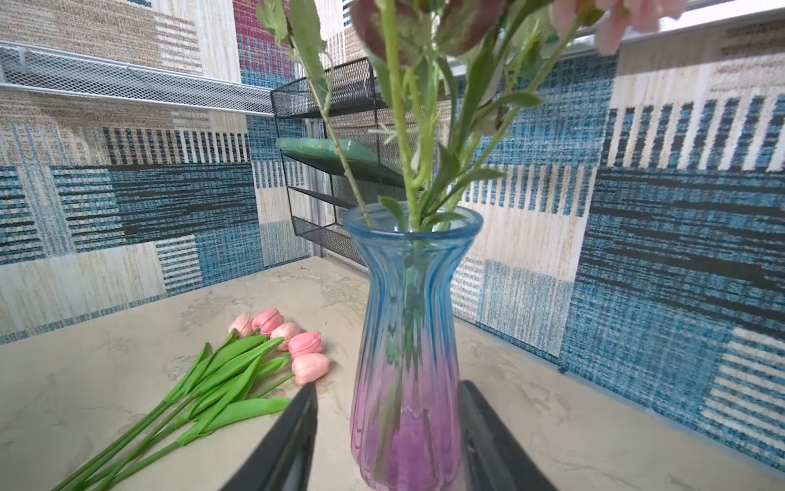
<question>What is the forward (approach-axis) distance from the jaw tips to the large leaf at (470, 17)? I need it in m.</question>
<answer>0.056 metres.</answer>
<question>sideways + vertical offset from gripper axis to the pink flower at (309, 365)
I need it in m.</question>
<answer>Left 0.101 metres, then down 0.193 metres.</answer>
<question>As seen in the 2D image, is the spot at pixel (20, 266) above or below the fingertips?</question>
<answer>Above.</answer>
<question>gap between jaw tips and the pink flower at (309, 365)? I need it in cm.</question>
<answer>28.3 centimetres.</answer>
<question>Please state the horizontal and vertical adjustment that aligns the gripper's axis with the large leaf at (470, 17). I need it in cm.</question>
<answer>Right 2.8 centimetres, then up 11.0 centimetres.</answer>
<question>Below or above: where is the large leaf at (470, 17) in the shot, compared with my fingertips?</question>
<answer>Above.</answer>
